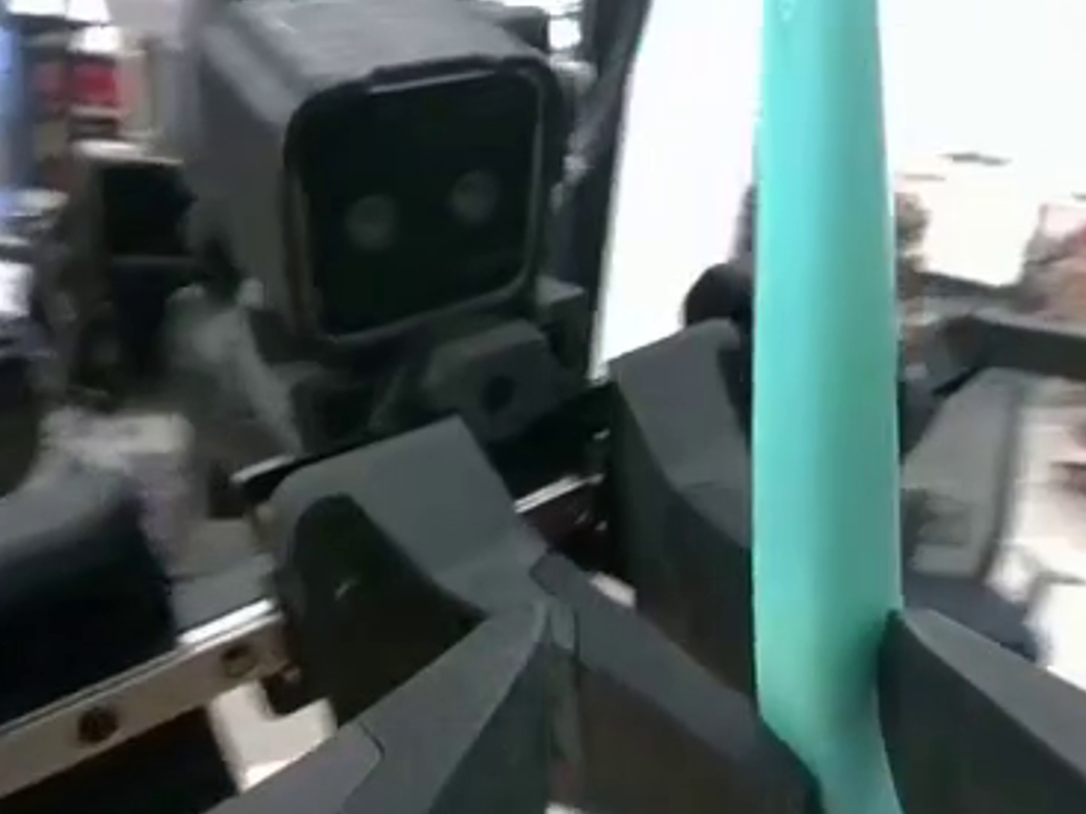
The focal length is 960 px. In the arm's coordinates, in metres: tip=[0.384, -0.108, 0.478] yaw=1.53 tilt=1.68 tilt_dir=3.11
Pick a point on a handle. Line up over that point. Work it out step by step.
Handle: at (824, 377)
Spot straight below the gripper: (708, 709)
Error right in the image ≈ 0.006 m
Error up in the image ≈ -0.009 m, after correcting for the viewing angle (in raw pixels, the point is above the landing spot)
Image right, in the arm's axes = (cos(yaw), sin(yaw)) = (cos(1.53), sin(1.53)) = (0.041, 0.999)
Image up, in the arm's axes = (-sin(yaw), cos(yaw)) = (-0.999, 0.041)
Move = error right × image right + error up × image up = 0.006 × (0.041, 0.999) + (-0.009) × (-0.999, 0.041) = (0.009, 0.006) m
Goal = tip + move = (0.384, -0.108) + (0.009, 0.006) = (0.393, -0.102) m
Length of the move = √(0.009² + 0.006²) = 0.011 m
Lined up before the move (within 0.02 m)? 0.011 < 0.02, so yes
